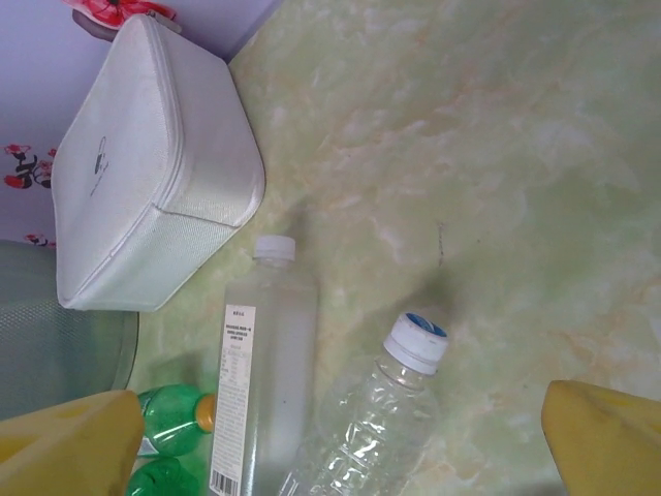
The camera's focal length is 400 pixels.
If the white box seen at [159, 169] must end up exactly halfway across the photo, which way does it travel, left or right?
right
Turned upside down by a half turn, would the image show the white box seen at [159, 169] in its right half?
yes
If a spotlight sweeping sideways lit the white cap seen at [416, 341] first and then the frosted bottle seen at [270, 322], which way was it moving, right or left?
left
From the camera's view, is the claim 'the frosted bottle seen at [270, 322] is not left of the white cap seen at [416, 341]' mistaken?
yes
